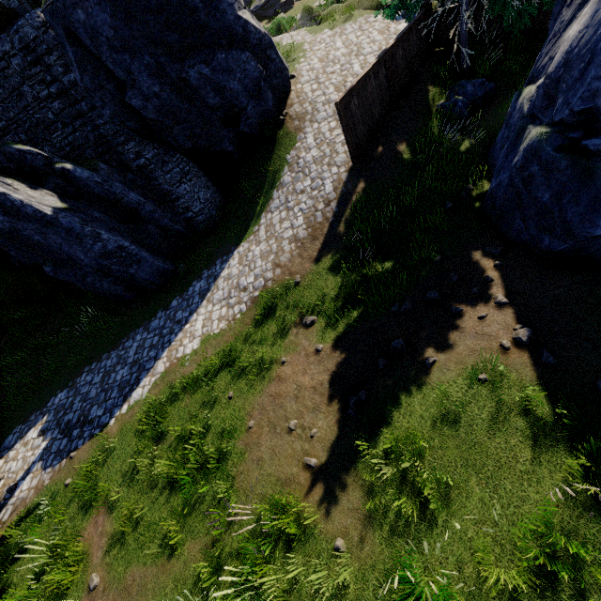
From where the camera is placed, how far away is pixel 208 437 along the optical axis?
7320mm

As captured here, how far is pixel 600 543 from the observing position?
386 centimetres

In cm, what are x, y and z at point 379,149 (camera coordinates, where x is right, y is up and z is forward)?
(265, 503, 1002)

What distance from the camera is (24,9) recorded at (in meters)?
9.70

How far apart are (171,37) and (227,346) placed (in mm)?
9471

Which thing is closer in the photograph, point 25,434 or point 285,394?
point 285,394

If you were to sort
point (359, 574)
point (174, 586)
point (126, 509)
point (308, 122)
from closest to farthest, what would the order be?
point (359, 574) < point (174, 586) < point (126, 509) < point (308, 122)

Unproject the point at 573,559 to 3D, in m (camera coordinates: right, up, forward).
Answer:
(3.51, -3.33, 3.87)

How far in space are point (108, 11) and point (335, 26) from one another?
11717 millimetres

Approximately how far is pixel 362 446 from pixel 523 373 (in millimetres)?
3133

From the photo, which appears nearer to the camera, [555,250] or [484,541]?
[484,541]

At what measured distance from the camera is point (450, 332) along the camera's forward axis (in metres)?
6.35

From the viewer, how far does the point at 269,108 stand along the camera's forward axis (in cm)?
1175

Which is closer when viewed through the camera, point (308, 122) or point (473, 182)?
point (473, 182)

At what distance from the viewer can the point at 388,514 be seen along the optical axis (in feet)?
16.1

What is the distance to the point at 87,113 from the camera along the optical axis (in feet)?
36.3

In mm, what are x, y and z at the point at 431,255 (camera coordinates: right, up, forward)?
(3389, 1154, 7773)

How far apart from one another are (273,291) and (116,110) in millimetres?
8327

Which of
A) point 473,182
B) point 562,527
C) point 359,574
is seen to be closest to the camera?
point 562,527

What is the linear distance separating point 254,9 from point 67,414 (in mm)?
47465

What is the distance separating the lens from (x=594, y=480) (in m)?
4.21

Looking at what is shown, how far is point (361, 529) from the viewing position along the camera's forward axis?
4922mm

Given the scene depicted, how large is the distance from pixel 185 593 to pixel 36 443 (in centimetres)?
766
